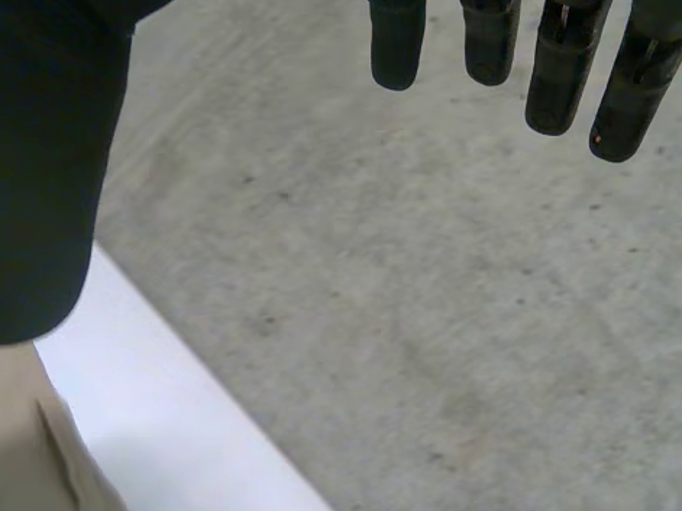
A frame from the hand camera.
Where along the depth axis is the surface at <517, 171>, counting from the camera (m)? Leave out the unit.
0.518
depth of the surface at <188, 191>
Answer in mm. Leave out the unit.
567
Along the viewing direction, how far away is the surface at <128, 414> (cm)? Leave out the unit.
42.8
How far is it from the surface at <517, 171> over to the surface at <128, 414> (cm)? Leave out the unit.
38.6
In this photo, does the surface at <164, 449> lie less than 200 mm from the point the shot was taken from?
No
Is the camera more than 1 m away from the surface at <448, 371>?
No
